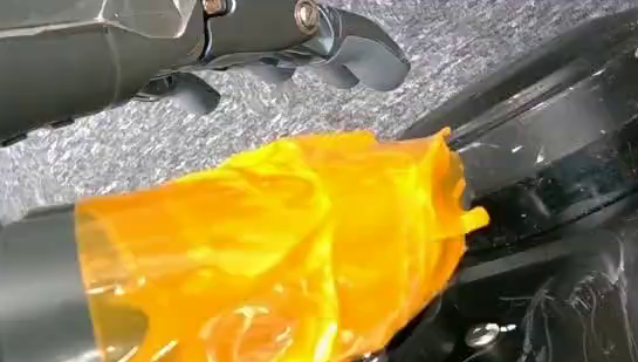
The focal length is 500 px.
distance camera to the point at <587, 81> (cm) ... 14.1
distance from camera to the point at <385, 108> (cm) ... 72.5
the point at <5, 188> camera range (cm) ... 106.3
distance from camera to the point at <567, 337> (cm) ... 11.5
direct distance the point at <630, 84>–the point at <499, 16> (cm) ... 55.2
